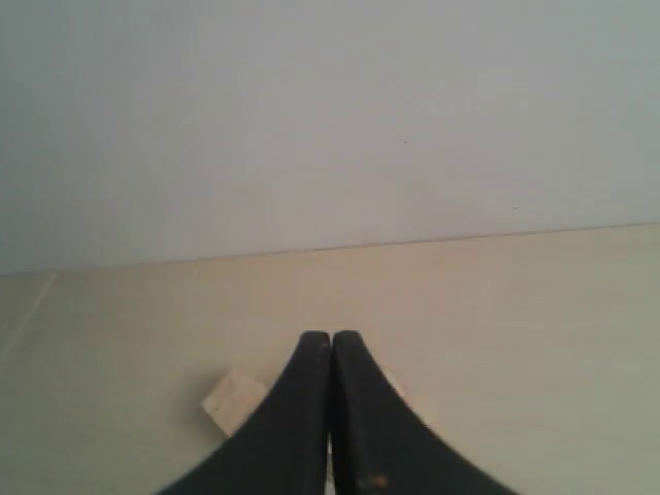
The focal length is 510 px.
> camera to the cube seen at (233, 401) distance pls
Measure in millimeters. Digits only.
603
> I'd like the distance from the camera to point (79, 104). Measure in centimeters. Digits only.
62.5
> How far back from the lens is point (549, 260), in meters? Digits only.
0.583
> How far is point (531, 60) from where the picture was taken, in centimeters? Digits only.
44.9
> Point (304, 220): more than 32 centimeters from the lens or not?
yes
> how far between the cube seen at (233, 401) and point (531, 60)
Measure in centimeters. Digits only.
48.2
